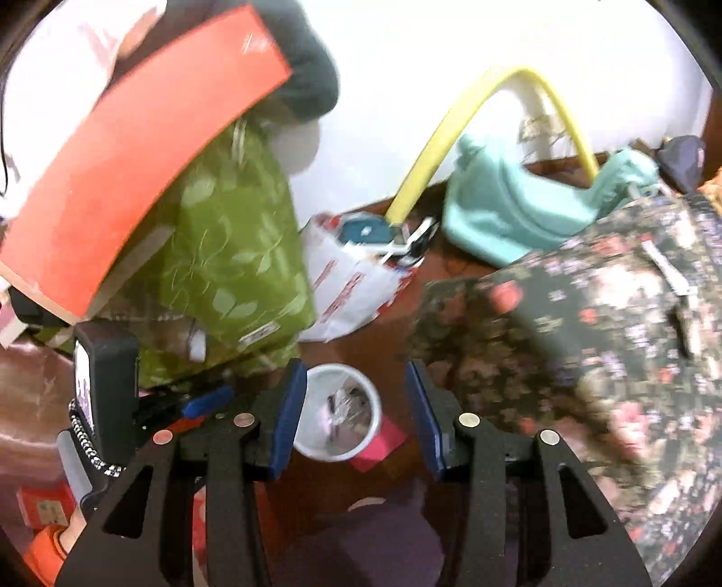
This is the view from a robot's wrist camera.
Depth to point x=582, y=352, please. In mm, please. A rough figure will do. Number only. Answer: 161
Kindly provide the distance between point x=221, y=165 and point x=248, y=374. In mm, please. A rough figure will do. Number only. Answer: 620
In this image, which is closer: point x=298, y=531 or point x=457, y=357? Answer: point x=457, y=357
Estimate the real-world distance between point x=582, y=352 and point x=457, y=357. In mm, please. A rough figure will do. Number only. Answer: 187
